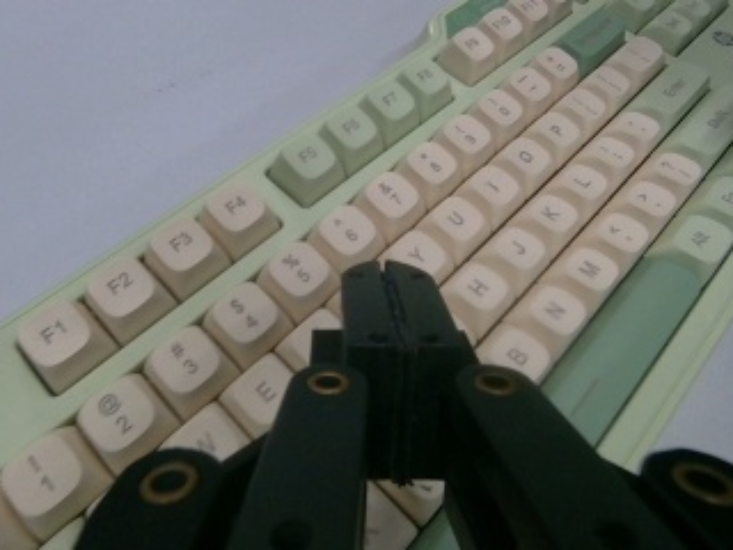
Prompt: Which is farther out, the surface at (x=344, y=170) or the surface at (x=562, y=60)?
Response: the surface at (x=562, y=60)

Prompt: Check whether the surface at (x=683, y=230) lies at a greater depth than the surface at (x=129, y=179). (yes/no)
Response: no

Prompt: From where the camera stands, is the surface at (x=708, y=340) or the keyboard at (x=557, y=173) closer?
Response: the surface at (x=708, y=340)

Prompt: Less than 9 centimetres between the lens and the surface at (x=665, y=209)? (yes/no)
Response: no

